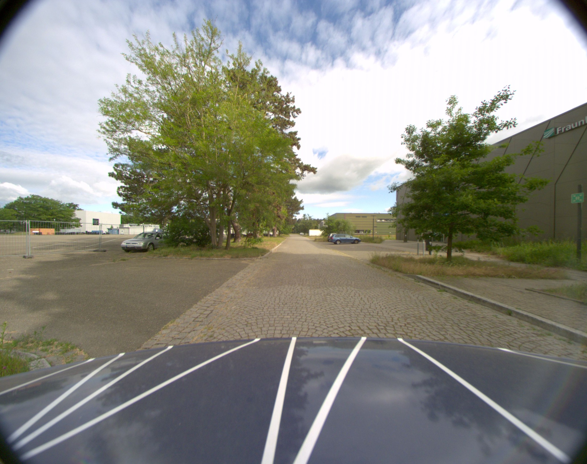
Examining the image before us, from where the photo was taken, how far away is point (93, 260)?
1138 centimetres

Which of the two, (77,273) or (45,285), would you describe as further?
(77,273)

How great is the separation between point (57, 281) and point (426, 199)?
13.9m

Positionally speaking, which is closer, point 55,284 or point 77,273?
point 55,284

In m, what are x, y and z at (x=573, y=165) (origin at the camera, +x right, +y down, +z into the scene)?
(19.20, -4.71, 14.22)

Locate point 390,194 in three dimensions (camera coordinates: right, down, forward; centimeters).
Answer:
(439, -180, 949)

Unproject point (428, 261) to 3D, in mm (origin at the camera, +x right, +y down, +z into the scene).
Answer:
(7368, 1514, 11334)

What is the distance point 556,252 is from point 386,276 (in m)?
9.99

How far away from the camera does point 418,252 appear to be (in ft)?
54.4

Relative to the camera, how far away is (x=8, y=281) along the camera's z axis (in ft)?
21.8

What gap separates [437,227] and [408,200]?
1.78m

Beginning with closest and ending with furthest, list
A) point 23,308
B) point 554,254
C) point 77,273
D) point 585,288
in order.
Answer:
point 23,308 < point 585,288 < point 77,273 < point 554,254

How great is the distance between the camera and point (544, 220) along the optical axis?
15.8m

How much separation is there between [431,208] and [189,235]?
13731 mm

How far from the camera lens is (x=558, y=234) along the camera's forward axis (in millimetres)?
15045

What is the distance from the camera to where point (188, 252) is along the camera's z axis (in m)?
12.2

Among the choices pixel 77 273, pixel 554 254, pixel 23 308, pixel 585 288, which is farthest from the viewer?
pixel 554 254

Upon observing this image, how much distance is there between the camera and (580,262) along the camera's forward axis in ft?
28.9

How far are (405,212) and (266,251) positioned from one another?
980 cm

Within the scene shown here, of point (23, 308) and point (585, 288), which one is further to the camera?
point (585, 288)

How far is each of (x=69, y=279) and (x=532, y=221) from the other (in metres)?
28.4

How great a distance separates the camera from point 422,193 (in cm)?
893

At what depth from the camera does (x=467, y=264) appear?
9.02 metres
